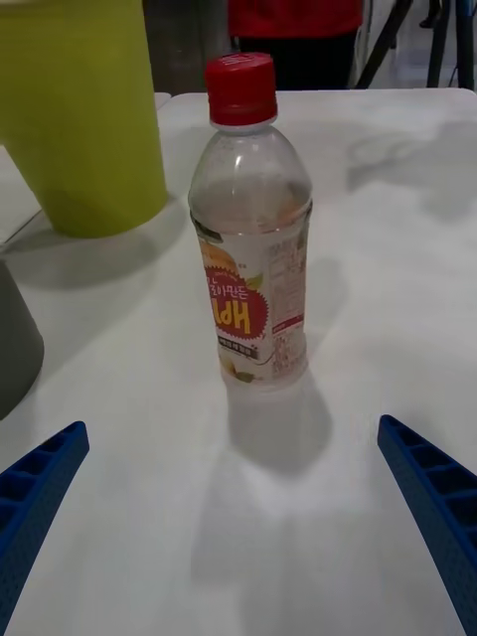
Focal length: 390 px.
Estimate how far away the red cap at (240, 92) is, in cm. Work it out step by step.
Actual size ≈ 3.0 cm
Edges: (237, 53), (244, 125)
Apparent size = √((244 − 237)² + (125 − 53)²) = 72 px
Depth = focal length × actual size / apparent size = 390 × 3.0 / 72 = 16.2 cm
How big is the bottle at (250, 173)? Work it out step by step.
Actual size ≈ 20.0 cm
Edges: (250, 54), (250, 385)
Apparent size = 385 − 54 = 331 px
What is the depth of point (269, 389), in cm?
29.0
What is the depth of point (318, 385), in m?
0.295
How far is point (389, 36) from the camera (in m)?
1.090
